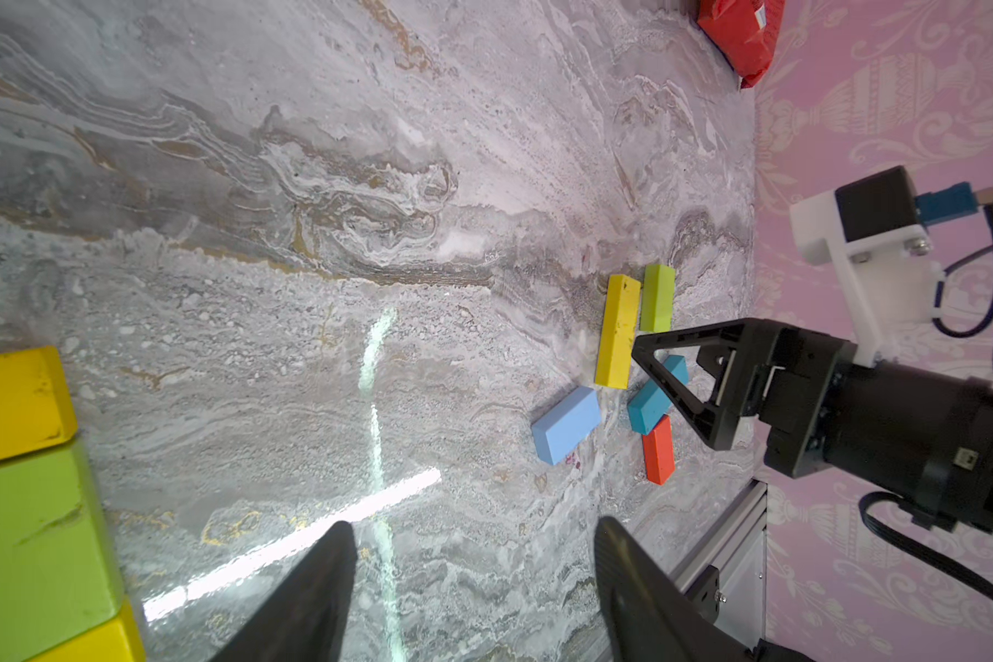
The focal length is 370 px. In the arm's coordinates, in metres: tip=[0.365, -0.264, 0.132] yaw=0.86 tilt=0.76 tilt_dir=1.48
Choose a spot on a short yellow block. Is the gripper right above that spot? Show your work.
Short yellow block: at (110, 642)
Where the gripper would land: (334, 421)
Error right in the picture ≈ -0.083 m
Error up in the picture ≈ -0.055 m
Picture right, in the arm's axes = (cos(yaw), sin(yaw)) = (cos(0.86), sin(0.86)) = (0.652, 0.758)
Picture up, in the arm's axes = (-sin(yaw), cos(yaw)) = (-0.758, 0.652)
Move = error right * picture right + error up * picture up = -0.083 * (0.652, 0.758) + (-0.055) * (-0.758, 0.652) = (-0.012, -0.099) m
Goal = tip + move = (0.365, -0.264) + (-0.012, -0.099) = (0.353, -0.363) m
Distance to move = sqrt((-0.012)^2 + (-0.099)^2) = 0.100 m
Lined up (within 0.02 m)? 0.100 >= 0.02, so no
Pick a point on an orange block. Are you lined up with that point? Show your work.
Orange block: at (658, 449)
Where the gripper would land: (334, 421)
Error right in the picture ≈ 0.303 m
Error up in the picture ≈ -0.079 m
Picture right, in the arm's axes = (cos(yaw), sin(yaw)) = (cos(0.86), sin(0.86)) = (0.652, 0.758)
Picture up, in the arm's axes = (-sin(yaw), cos(yaw)) = (-0.758, 0.652)
Move = error right * picture right + error up * picture up = 0.303 * (0.652, 0.758) + (-0.079) * (-0.758, 0.652) = (0.257, 0.178) m
Goal = tip + move = (0.365, -0.264) + (0.257, 0.178) = (0.622, -0.086) m
Distance to move = sqrt(0.257^2 + 0.178^2) = 0.313 m
Lined up (within 0.02 m)? 0.313 >= 0.02, so no
